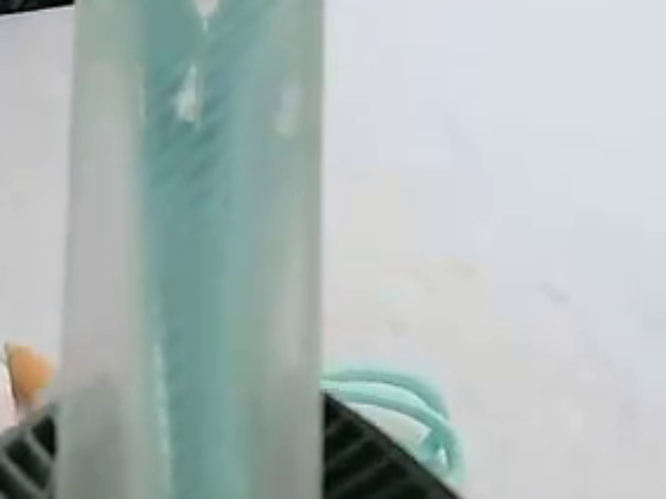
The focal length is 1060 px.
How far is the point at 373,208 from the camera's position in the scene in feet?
1.43

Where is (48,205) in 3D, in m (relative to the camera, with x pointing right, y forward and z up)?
(-0.112, 0.408, 0.017)

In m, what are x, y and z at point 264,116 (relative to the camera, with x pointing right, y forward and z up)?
(-0.009, 0.139, 0.018)

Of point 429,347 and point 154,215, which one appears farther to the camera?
point 429,347

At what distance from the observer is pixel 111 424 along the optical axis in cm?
13.6

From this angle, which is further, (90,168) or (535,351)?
(535,351)

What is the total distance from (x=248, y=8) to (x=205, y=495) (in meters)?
0.06

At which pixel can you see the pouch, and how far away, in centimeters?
(201, 107), 13.8 centimeters

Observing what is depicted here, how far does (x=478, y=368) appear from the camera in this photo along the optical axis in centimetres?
37.4

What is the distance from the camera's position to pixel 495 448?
347 mm

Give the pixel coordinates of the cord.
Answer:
(405, 406)

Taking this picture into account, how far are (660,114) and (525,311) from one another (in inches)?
6.68

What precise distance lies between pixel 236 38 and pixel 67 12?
41.1cm

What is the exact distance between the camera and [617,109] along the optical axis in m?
0.52

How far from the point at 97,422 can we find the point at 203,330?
18 mm

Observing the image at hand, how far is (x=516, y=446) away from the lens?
0.35m

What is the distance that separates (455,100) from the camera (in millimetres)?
509

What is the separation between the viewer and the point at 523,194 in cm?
45.7
